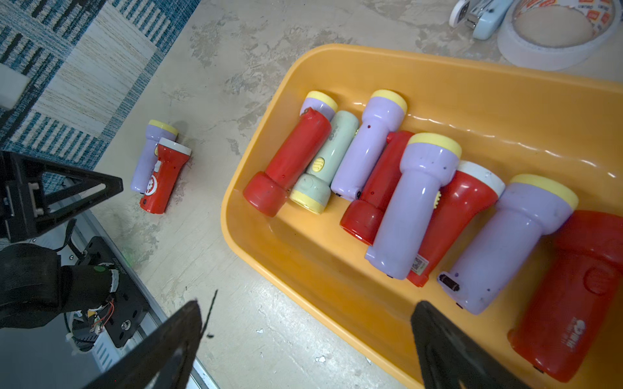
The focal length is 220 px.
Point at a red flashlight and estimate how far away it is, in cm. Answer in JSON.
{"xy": [174, 154], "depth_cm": 36.2}
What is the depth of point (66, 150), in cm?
50.2
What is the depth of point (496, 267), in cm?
18.5
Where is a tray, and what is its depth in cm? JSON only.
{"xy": [535, 122], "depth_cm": 20.6}
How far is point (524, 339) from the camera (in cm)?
17.4
